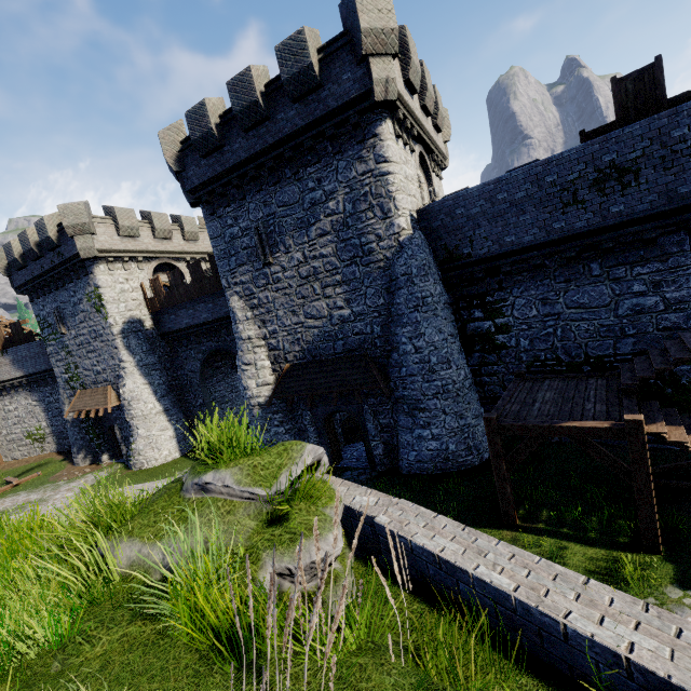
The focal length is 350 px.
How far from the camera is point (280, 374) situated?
16.9 meters

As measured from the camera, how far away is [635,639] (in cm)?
230

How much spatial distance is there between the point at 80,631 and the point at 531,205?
14.2m

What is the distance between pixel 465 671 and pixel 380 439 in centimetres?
1248

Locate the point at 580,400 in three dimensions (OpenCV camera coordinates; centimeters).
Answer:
(636, 148, 936)

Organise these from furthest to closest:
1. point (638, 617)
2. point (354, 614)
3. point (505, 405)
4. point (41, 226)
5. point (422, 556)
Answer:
point (41, 226) → point (505, 405) → point (422, 556) → point (354, 614) → point (638, 617)

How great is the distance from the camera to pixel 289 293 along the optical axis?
15656 millimetres

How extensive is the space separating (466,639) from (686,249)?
1263 centimetres

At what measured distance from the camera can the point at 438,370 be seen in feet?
41.7

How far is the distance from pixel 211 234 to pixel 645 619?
60.6ft

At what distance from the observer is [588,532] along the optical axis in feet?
28.3

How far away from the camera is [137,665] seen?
115 inches

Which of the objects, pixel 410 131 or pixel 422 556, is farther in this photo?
pixel 410 131

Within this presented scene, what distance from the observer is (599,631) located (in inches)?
94.5

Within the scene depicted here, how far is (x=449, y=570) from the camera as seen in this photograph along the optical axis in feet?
11.0

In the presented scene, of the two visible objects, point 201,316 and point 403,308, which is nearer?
point 403,308

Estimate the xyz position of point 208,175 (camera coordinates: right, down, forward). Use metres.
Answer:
(-6.18, -7.70, 15.64)

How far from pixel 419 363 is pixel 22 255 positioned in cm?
2866

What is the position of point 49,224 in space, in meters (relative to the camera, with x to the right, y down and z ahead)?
(-18.47, -7.57, 21.53)

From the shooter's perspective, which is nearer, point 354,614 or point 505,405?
point 354,614

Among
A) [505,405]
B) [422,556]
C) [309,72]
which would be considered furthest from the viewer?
[309,72]

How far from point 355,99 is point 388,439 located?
13.1m

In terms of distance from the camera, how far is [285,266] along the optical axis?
50.7 feet
